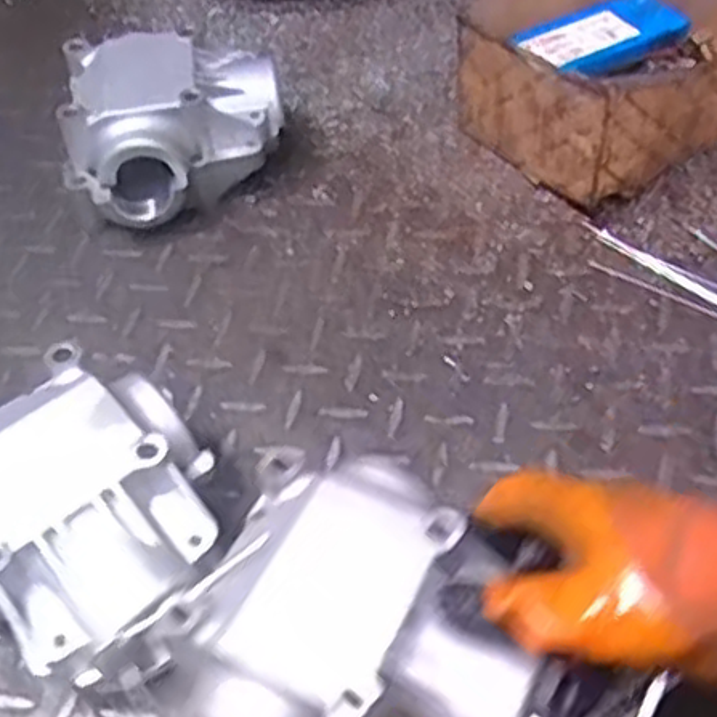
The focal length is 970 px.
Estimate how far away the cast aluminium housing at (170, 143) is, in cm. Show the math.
Edges: (58, 122), (284, 122)
Actual size ≈ 16.0 cm
Size in pixels = 284 − 58 = 226 px
Distance from the camera = focal length × actual size / size in pixels = 970 × 16.0 / 226 = 68.7 cm
